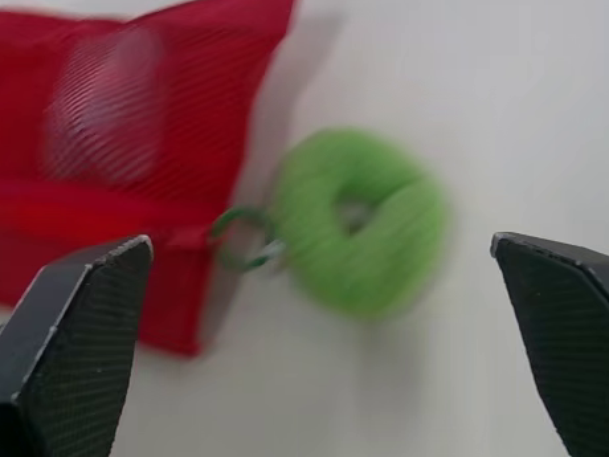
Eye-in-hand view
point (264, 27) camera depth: 21.2 centimetres
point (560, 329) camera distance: 8.2 centimetres
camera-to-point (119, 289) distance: 8.1 centimetres
